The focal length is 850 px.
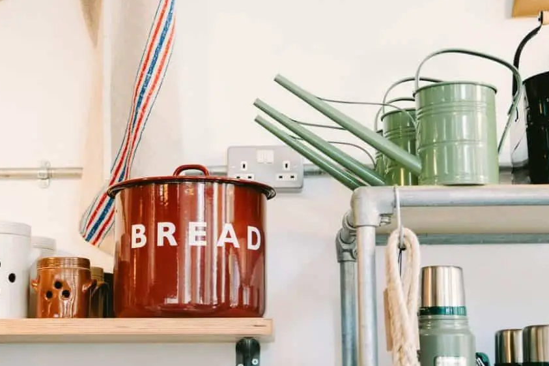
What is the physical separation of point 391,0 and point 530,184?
0.56 meters

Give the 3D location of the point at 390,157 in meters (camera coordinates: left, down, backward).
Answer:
(-0.15, -0.03, -1.09)

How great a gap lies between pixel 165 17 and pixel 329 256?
0.49 meters

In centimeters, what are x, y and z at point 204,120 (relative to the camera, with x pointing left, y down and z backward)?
(13, -11, -151)

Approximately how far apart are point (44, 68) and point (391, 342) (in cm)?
88

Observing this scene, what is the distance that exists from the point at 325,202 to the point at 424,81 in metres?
0.28

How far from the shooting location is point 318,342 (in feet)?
4.72

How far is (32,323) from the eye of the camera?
1.13 meters

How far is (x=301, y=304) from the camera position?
1.45m

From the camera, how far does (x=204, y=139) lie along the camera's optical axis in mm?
1501

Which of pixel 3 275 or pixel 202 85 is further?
pixel 202 85

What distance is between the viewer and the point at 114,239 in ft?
4.04

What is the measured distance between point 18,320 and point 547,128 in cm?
74

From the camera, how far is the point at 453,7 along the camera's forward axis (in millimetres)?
1555

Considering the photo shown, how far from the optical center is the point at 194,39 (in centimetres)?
154

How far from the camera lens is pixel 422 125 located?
43.7 inches

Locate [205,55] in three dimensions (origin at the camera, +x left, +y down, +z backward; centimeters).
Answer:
(12, -23, -154)

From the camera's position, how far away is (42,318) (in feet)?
3.90

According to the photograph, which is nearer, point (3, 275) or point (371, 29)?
point (3, 275)

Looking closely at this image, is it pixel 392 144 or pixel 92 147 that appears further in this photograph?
pixel 92 147

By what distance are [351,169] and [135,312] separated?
34cm
